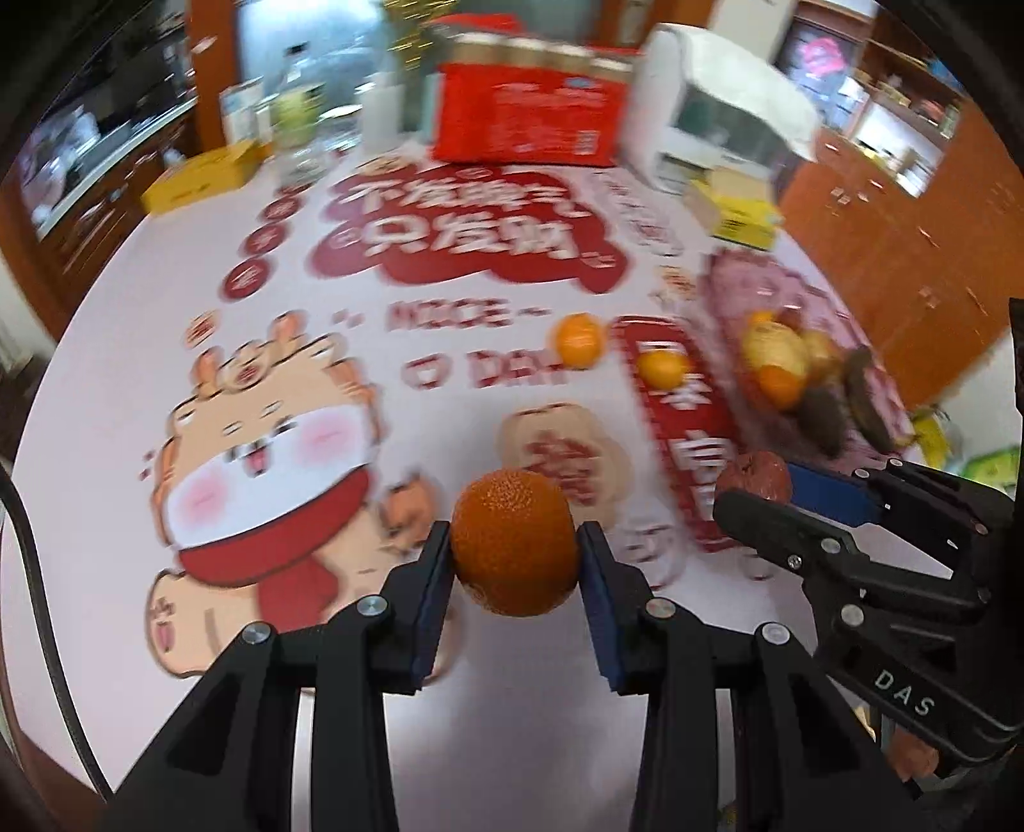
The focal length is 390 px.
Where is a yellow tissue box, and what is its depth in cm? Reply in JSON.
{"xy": [734, 206], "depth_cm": 42.4}
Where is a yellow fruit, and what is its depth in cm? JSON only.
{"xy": [663, 368], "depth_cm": 27.2}
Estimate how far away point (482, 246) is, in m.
0.346
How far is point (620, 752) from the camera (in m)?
0.163
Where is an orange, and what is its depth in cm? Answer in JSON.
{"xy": [513, 536], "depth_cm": 9.7}
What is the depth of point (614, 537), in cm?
22.8
